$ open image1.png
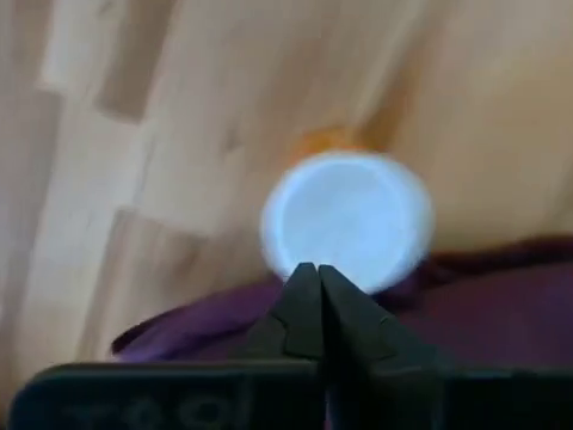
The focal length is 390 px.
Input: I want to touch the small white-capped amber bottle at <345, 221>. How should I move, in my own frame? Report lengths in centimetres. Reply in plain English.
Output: The arm brings its fingertips to the small white-capped amber bottle at <345, 221> by translating the gripper 0.8 cm right, 1.4 cm up and 1.5 cm forward.
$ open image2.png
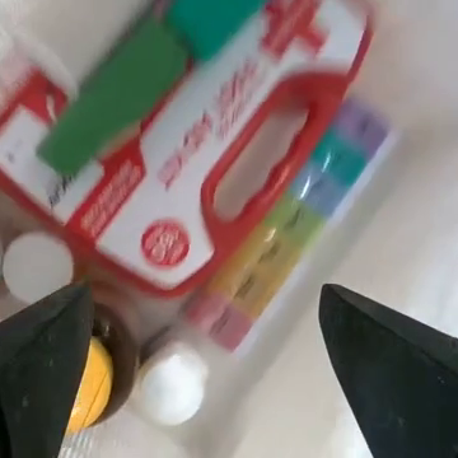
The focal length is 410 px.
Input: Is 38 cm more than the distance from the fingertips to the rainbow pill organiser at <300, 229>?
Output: Yes
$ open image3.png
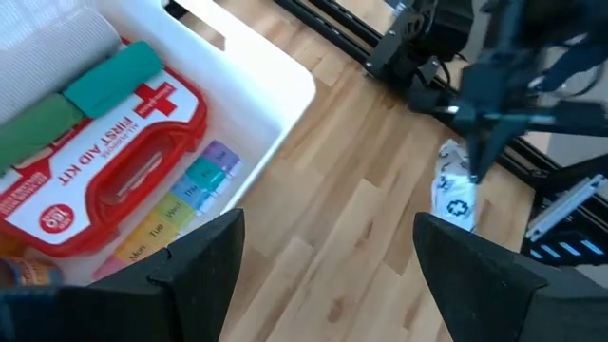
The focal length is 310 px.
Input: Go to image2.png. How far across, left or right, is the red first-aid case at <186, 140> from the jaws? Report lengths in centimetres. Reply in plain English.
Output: The off-center distance of the red first-aid case at <186, 140> from the gripper centerline is 0.4 cm left.
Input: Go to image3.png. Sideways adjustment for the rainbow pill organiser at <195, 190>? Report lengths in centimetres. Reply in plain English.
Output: The sideways correction needed to align the end effector with the rainbow pill organiser at <195, 190> is 16.0 cm left.
